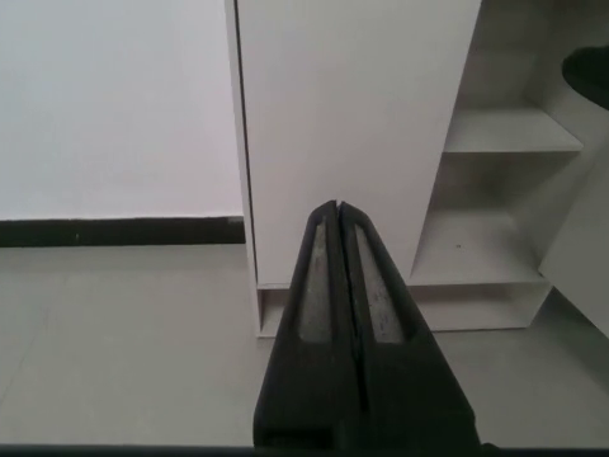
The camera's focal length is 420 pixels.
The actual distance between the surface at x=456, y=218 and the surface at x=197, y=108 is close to 0.462 m.
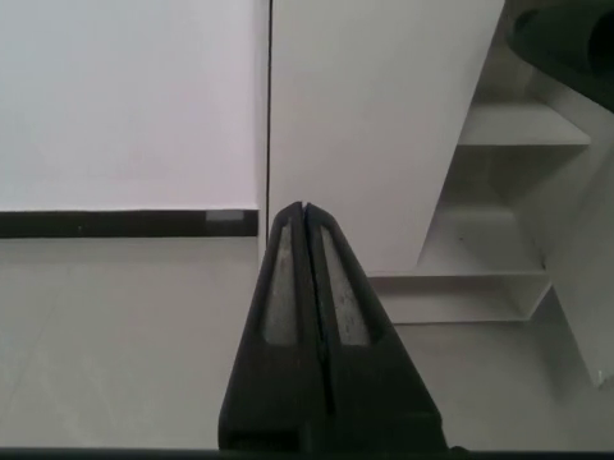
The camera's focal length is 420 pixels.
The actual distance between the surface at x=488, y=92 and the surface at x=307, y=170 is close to 0.390 m.
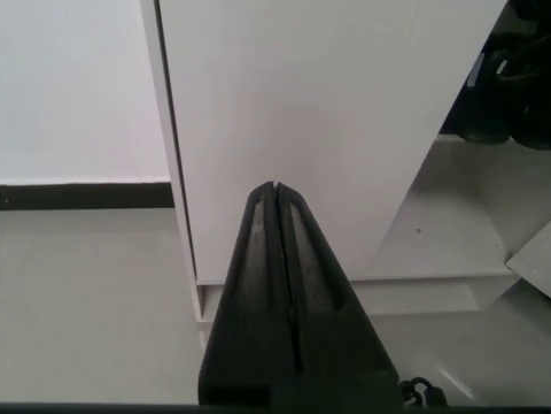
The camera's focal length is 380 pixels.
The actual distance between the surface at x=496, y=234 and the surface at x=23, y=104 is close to 0.693 m.
